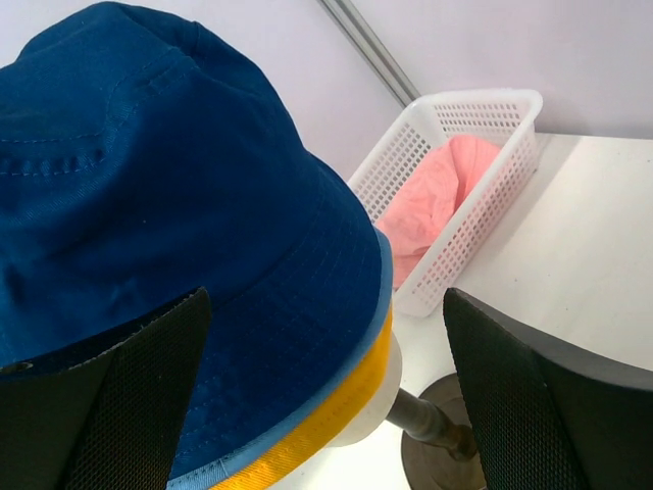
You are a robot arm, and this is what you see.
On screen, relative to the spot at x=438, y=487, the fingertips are higher.
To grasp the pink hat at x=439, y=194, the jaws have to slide right.
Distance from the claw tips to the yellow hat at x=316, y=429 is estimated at 6.2 cm.
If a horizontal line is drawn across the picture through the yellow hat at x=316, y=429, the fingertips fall above it.
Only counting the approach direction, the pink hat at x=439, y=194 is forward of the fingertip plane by 32.4 cm.
